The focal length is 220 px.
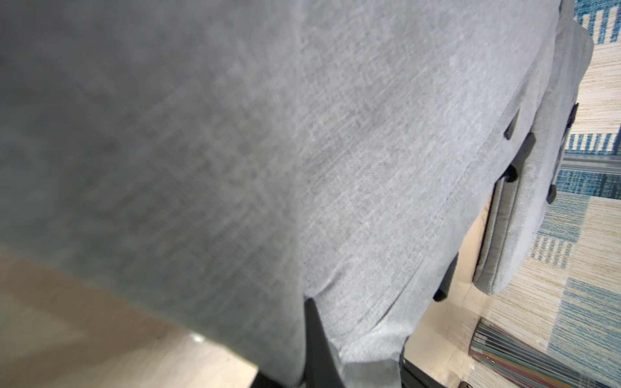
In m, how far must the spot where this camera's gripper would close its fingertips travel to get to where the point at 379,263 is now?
0.048

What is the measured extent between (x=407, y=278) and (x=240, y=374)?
4.32 inches

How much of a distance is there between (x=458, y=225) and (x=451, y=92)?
0.107m

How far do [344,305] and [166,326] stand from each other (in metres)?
0.078

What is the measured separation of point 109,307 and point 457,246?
0.231m

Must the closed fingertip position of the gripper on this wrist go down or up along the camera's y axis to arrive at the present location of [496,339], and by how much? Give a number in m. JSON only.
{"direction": "down", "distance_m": 0.248}

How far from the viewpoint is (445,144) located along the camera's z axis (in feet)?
0.397

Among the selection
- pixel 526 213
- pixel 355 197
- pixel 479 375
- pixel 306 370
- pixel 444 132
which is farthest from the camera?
pixel 479 375

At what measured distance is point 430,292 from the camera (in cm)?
17.9

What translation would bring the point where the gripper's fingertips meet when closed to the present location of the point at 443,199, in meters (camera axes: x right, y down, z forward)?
(0.093, -0.044, 0.048)

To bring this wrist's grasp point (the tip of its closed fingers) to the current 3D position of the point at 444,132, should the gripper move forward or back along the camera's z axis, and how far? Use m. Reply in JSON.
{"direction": "forward", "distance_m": 0.022}

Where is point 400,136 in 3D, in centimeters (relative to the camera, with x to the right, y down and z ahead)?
(4.3, -2.2, 9.6)

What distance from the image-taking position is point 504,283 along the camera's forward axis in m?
0.369

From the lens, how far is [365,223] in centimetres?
10.0

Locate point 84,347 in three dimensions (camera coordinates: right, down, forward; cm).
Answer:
(-6.6, 4.5, 6.6)

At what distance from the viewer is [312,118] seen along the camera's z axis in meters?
0.074

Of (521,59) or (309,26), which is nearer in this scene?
(309,26)

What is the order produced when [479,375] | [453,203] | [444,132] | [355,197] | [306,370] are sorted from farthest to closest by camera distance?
1. [479,375]
2. [453,203]
3. [444,132]
4. [355,197]
5. [306,370]

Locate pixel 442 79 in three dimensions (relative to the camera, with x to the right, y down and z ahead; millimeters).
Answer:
(67, -49, 104)

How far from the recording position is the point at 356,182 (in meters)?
0.090

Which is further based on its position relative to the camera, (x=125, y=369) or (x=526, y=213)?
(x=526, y=213)

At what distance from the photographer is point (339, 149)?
0.269 ft

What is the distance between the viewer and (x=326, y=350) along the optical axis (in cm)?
6.9

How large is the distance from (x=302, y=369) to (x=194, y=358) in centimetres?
4.8

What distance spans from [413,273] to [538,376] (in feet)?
1.727

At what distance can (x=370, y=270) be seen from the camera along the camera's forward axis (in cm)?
11.4

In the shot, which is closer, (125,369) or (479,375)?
(125,369)
